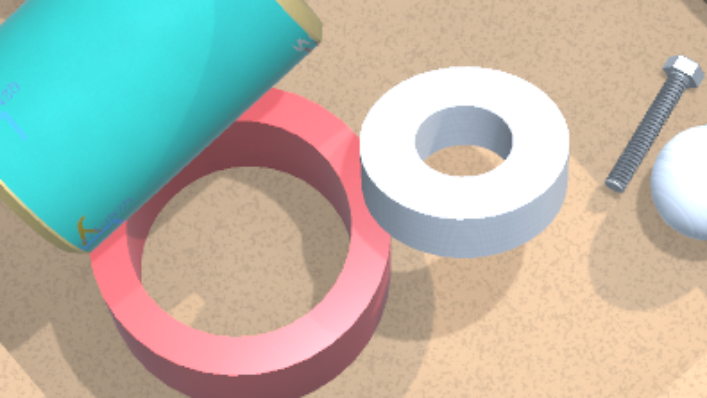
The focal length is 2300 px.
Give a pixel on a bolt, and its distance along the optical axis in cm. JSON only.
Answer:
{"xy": [654, 119], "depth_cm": 82.2}

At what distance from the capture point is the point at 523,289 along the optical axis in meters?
0.814

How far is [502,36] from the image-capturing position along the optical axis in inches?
33.20

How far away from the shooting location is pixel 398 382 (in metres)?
0.804

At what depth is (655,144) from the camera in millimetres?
829

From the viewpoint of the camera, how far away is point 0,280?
0.818 metres

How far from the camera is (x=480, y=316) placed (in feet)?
2.660
